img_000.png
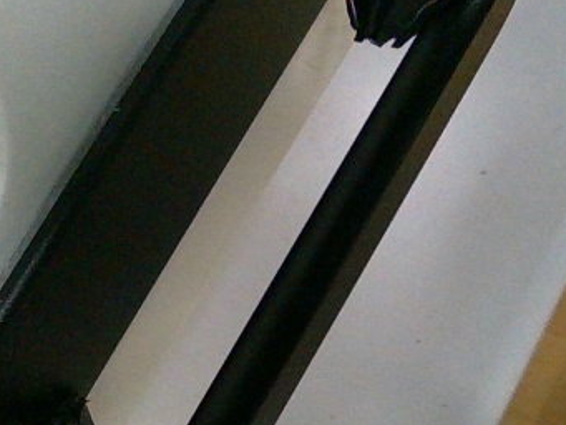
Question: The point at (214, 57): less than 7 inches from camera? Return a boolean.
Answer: true

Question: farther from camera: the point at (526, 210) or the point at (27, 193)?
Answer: the point at (526, 210)

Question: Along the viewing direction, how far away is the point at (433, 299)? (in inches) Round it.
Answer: 10 inches

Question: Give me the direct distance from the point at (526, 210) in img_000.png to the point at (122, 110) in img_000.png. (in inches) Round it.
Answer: 9 inches

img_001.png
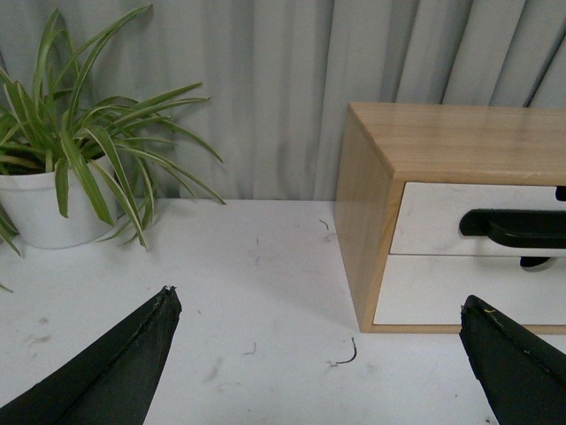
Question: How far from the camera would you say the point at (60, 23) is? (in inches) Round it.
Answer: 21 inches

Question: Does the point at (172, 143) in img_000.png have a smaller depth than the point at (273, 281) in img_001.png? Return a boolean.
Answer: true

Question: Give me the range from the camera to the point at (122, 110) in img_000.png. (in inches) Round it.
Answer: 3 inches

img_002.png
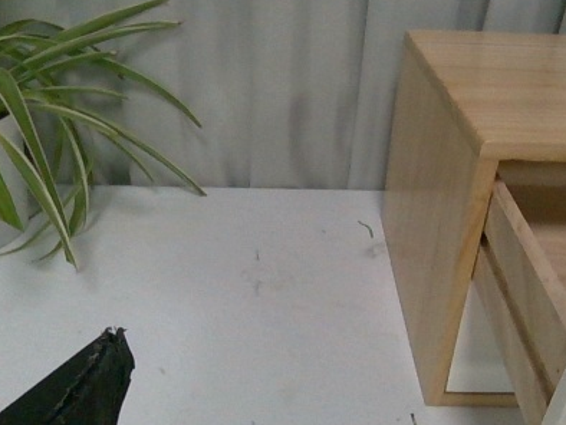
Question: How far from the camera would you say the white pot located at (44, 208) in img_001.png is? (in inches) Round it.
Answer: 19 inches

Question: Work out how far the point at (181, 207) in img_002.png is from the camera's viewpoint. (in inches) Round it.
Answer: 26 inches

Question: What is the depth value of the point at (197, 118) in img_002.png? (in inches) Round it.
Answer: 26 inches

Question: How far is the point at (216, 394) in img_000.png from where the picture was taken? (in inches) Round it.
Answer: 4 inches

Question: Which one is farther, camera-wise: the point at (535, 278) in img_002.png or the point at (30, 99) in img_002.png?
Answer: the point at (30, 99) in img_002.png

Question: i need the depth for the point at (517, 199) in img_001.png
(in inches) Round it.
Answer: 13 inches

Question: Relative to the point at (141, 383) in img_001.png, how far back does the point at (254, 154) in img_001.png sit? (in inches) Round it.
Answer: 22 inches

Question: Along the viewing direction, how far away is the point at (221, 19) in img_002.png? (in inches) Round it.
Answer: 23 inches

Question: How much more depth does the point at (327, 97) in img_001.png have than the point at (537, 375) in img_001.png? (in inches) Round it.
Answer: 20 inches

